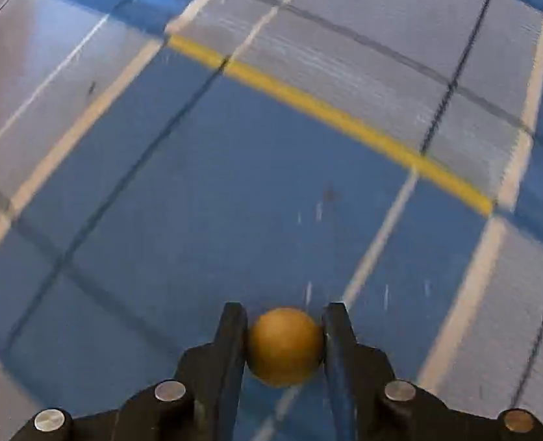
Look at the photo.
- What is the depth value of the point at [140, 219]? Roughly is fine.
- 0.15 meters.
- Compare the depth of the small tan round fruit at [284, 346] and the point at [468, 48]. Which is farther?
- The point at [468, 48].
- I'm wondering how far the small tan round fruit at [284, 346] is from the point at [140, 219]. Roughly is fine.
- 0.07 meters.
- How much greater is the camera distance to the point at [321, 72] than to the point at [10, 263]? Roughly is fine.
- 0.03 meters.
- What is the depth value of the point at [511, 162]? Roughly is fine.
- 0.15 meters.
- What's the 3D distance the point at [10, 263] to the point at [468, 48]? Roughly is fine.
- 0.24 meters.
